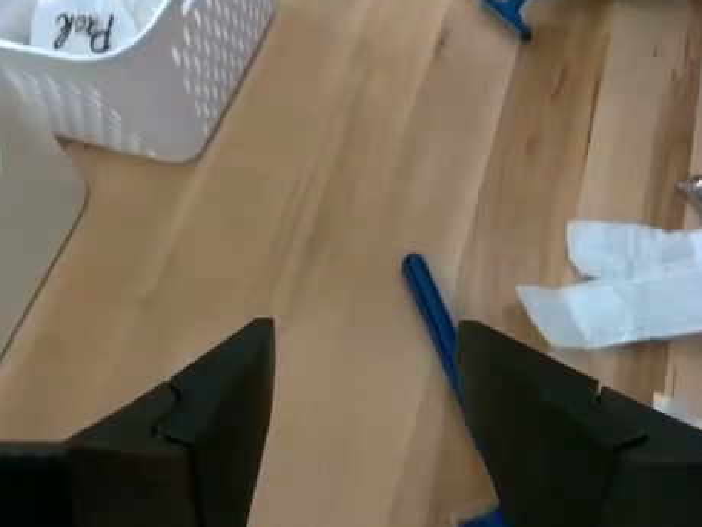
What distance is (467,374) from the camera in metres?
0.098

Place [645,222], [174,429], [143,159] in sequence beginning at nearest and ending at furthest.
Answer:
[174,429] → [645,222] → [143,159]

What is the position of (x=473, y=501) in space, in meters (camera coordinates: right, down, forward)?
(0.045, 0.089, 0.187)

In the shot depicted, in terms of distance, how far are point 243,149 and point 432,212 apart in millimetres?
103

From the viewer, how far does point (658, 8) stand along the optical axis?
275 millimetres

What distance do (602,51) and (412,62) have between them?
9.8cm

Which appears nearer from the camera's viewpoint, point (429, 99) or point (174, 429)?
point (174, 429)

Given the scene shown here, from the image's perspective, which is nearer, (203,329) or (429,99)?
(203,329)

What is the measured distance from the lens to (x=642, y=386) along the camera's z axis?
199 mm

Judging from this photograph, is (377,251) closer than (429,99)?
Yes

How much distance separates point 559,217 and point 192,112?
17.8cm

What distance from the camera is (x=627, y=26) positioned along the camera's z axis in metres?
0.272

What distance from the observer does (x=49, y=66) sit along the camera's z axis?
7.32 inches

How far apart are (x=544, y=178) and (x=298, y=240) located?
119mm

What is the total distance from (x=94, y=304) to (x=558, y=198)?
0.223 meters

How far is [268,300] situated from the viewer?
224 mm

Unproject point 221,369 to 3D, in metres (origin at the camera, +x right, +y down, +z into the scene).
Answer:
(-0.021, 0.017, 0.079)

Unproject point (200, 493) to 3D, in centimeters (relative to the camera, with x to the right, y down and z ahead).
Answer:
(-1.9, 2.9, 6.1)

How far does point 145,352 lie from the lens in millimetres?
218

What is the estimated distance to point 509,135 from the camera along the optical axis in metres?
0.250

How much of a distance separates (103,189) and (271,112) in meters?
0.098

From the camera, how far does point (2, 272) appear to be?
208 mm

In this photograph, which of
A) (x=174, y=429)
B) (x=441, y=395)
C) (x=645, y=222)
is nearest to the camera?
(x=174, y=429)
